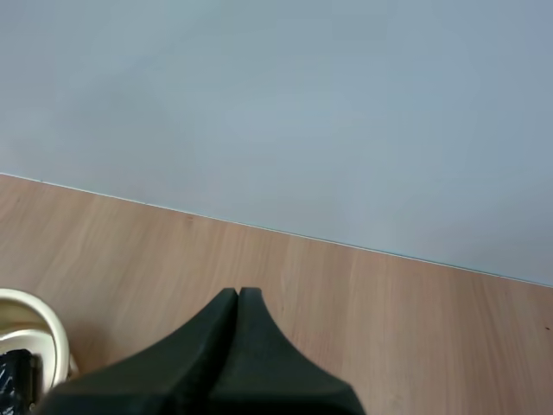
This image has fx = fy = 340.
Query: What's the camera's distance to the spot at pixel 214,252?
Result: 16.3 inches
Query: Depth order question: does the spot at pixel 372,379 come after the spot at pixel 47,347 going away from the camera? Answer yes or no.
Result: Yes
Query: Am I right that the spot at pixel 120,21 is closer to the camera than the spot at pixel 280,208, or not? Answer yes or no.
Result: Yes
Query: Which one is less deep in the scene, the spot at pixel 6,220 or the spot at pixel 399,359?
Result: The spot at pixel 399,359
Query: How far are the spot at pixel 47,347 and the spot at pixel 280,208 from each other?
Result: 10.0 inches
